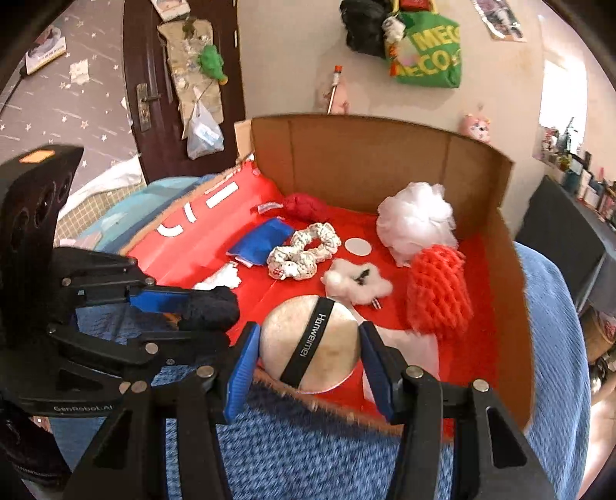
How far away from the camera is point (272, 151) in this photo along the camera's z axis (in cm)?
32.2

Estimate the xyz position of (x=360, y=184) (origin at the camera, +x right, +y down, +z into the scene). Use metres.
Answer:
(0.069, -0.111, 0.295)

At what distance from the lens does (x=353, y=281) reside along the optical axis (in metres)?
0.20

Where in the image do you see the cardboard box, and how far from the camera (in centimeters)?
[385, 154], 25.4 centimeters

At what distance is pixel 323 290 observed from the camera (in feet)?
0.72

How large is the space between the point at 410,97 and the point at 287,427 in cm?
124.7

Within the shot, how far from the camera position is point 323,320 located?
0.12 metres

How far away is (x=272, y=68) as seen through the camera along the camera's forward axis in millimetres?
1021

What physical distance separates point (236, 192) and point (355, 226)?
0.18 meters

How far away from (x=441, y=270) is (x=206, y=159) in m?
1.45

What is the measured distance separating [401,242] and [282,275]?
124 mm

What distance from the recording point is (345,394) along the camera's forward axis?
0.482 ft

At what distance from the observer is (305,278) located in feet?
0.74

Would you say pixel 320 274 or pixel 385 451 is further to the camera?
pixel 320 274

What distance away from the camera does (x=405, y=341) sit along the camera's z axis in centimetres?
17.7

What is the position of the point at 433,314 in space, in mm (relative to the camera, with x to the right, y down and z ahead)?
(94, 35, 158)

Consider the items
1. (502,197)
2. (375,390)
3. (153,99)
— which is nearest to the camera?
(375,390)

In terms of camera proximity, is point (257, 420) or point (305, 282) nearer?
point (257, 420)
